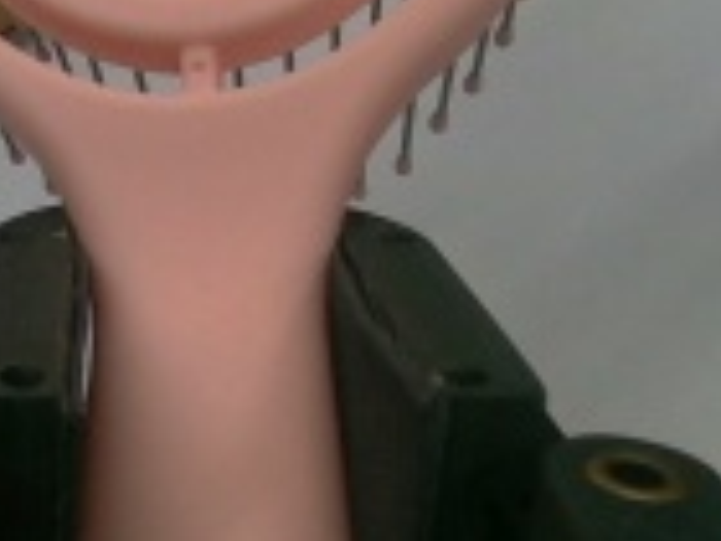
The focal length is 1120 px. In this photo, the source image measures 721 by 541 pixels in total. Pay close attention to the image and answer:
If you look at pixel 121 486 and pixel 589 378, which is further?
pixel 589 378

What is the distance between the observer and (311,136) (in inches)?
3.24

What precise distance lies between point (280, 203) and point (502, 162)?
0.624 feet

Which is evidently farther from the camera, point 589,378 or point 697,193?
point 697,193

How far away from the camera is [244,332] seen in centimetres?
7.7

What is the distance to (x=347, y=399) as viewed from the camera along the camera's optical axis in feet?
0.255

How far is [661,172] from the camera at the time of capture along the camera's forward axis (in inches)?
10.50

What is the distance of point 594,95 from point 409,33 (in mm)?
205

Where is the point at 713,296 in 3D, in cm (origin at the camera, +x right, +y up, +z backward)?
(6.7, -0.5, -24.6)

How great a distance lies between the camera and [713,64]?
0.953 ft

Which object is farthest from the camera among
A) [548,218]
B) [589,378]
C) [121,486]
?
[548,218]

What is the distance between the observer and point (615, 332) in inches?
9.38

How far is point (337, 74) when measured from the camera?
0.274 ft

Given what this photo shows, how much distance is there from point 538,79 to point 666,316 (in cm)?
7.2

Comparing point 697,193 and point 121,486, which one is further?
point 697,193

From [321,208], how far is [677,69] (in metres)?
0.225

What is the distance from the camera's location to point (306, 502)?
76 millimetres

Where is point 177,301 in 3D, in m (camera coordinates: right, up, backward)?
(-0.013, -0.002, -0.078)

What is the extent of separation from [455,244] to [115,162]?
0.567 feet

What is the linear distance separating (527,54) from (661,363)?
0.303ft

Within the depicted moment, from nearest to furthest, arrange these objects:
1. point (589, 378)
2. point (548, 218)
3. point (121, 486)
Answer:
point (121, 486), point (589, 378), point (548, 218)

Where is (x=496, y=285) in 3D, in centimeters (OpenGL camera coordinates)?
(2.6, -0.3, -24.4)

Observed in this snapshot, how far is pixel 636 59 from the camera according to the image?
0.953ft
